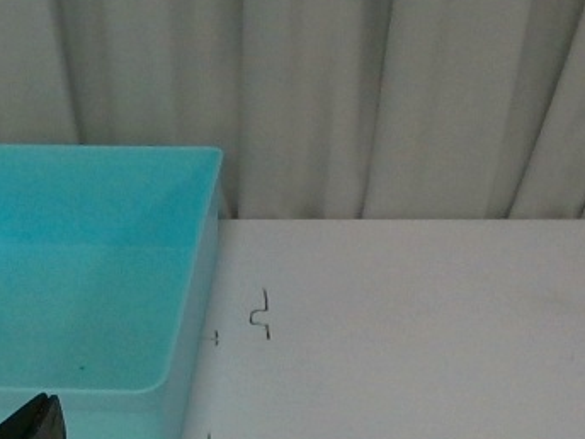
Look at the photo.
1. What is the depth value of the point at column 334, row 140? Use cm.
The point at column 334, row 140 is at a depth of 61.5 cm.
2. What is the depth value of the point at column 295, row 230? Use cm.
The point at column 295, row 230 is at a depth of 68.7 cm.
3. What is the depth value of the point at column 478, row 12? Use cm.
The point at column 478, row 12 is at a depth of 57.0 cm.
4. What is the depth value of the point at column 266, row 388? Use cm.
The point at column 266, row 388 is at a depth of 46.8 cm.
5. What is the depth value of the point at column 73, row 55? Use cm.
The point at column 73, row 55 is at a depth of 57.8 cm.
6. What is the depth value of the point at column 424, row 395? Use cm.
The point at column 424, row 395 is at a depth of 47.2 cm.
